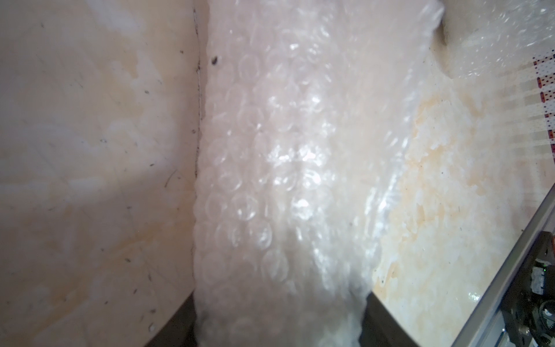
What's farther from the viewpoint: the spot at x=446, y=229 or the spot at x=68, y=214? Use a full sentence.
Answer:
Of the spot at x=446, y=229 and the spot at x=68, y=214, the camera is farther from the spot at x=446, y=229.
Seen from the camera, which is farther off, the spot at x=175, y=23 or the spot at x=406, y=202? Use a full sentence.
Answer:
Between the spot at x=175, y=23 and the spot at x=406, y=202, the object deeper in the scene is the spot at x=406, y=202.
What distance is the spot at x=420, y=103 from the camera at? Use a full sentence.
Answer:
From where the picture was taken, the spot at x=420, y=103 is about 0.204 m away.
How far into the scene is the spot at x=170, y=280, counting from the camera? Use a full sentence.
Answer:
The z-distance from the camera to the spot at x=170, y=280 is 0.102 m.
is the spot at x=89, y=161 further away than 0.19 m from cam
Answer:
No.
